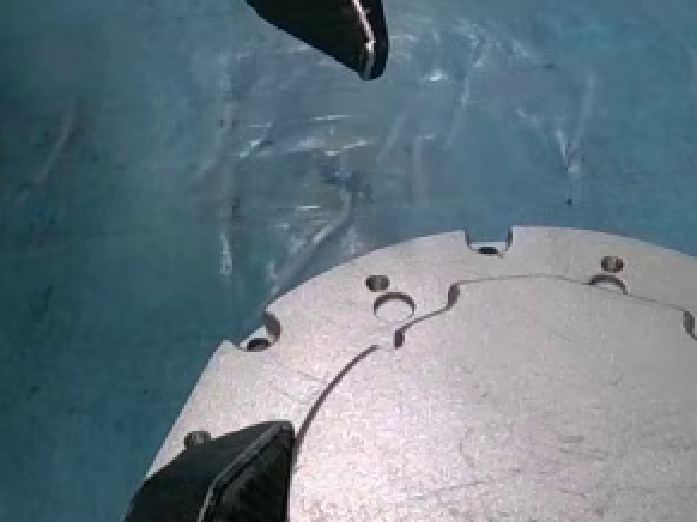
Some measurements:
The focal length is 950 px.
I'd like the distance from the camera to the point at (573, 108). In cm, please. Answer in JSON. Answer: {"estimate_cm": 21.7}
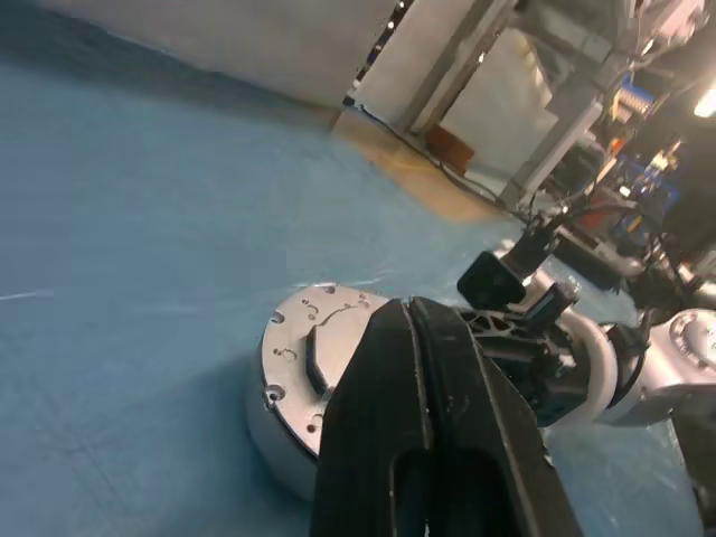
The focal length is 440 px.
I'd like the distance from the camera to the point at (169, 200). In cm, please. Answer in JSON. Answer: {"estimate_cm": 28.4}
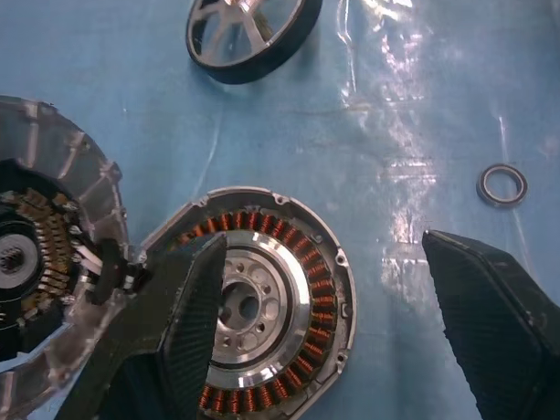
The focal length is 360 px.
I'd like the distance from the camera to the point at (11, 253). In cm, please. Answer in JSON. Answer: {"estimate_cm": 11.6}
